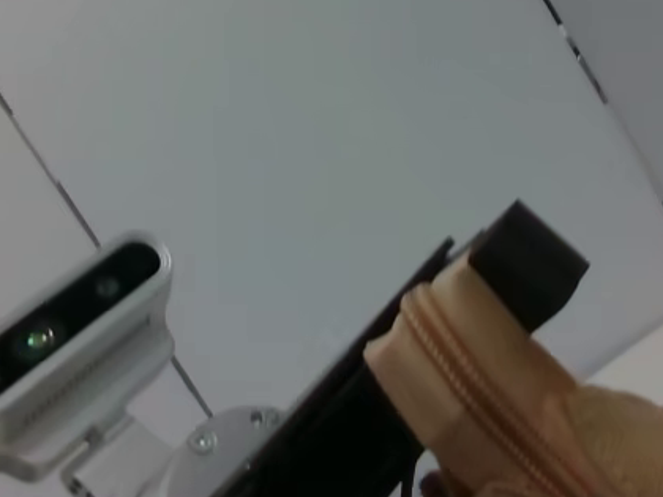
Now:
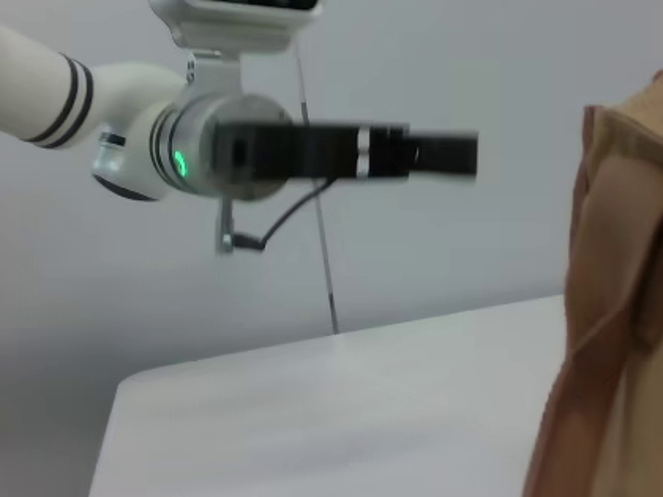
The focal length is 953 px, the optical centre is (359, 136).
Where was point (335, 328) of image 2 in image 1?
out of view
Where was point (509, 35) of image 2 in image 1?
[350, 165]
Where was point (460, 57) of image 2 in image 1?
[308, 213]
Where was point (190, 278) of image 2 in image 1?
out of view
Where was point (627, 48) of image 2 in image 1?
[481, 120]
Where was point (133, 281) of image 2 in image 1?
out of view
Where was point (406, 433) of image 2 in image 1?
out of view
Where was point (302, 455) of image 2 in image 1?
out of view
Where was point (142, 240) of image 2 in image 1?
out of view
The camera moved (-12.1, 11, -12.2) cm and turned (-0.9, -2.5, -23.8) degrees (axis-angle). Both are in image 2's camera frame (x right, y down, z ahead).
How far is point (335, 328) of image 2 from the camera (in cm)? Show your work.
Same point in image 1: out of view, so can't triangulate
Depth by eye: about 89.8 cm
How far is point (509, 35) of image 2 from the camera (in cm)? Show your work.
Same point in image 1: (350, 165)
Lens distortion: small
With the camera's turn undone = (350, 165) rotated by (0.9, 2.5, 23.8) degrees = (383, 153)
Shift in x = 383 - 509 = -126 px
Pixels from centre = 383 - 359 = 24 px
Depth = (focal length * move right - pixels from centre * move ahead) / shift = (953 * (-12.1) - 24 * (-12.2)) / (-126) = (-11531.3 - (-292.8)) / (-126) = -11238.5 / (-126) = 89.2 cm
